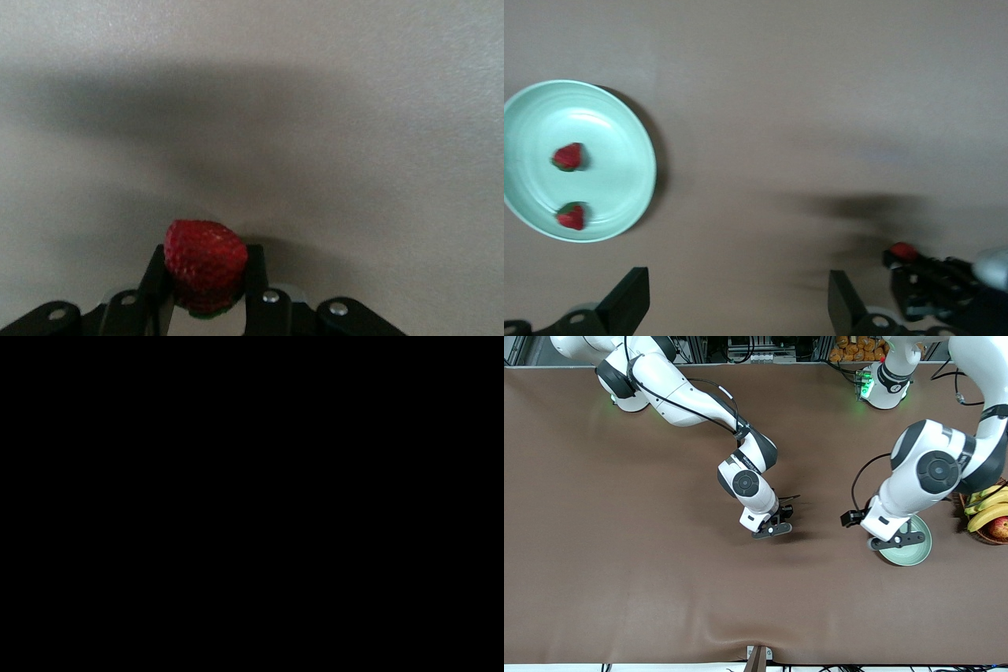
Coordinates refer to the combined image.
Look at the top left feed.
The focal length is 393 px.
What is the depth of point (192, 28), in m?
0.16
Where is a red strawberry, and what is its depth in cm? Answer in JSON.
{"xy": [204, 258], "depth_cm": 13.2}
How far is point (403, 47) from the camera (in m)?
0.14
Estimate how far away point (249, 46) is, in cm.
15.5
